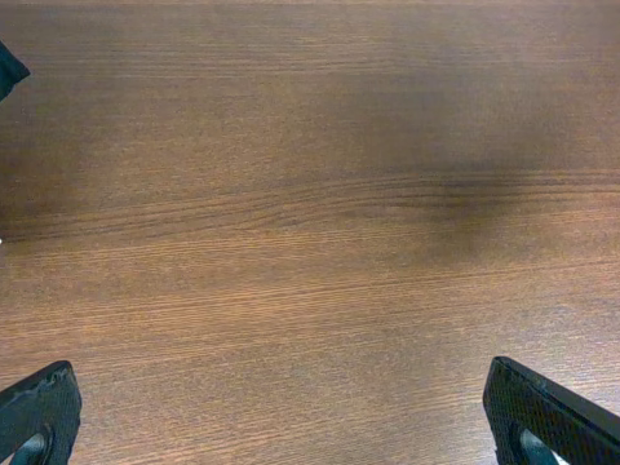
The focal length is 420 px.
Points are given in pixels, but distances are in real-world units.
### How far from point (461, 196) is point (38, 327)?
15.3 in

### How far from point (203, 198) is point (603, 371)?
15.0 in

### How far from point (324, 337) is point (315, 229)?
3.8 in

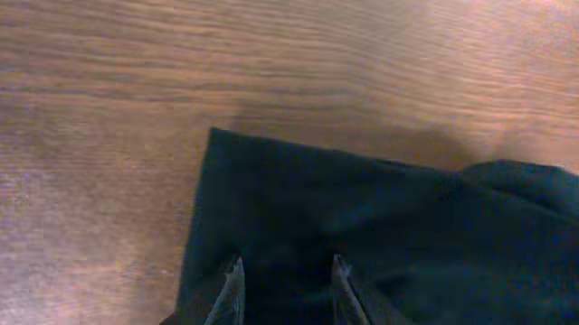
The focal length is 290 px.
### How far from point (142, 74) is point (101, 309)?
4.0 in

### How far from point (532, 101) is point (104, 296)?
12.1 in

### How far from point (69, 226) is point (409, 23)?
8.8 in

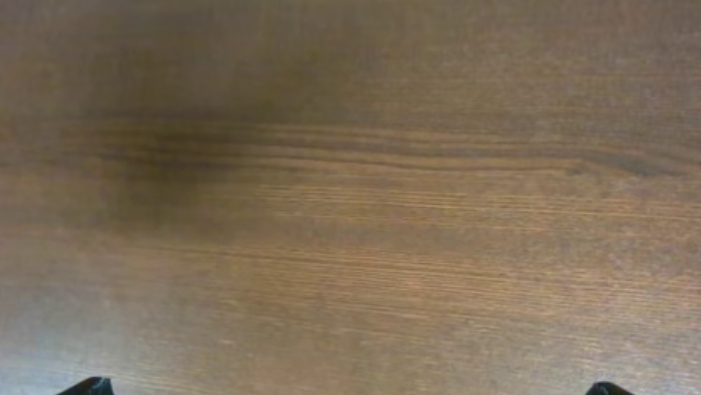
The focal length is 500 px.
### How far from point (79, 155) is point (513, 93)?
14.2 in

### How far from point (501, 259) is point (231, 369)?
8.1 in

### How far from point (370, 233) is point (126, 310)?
8.0 in

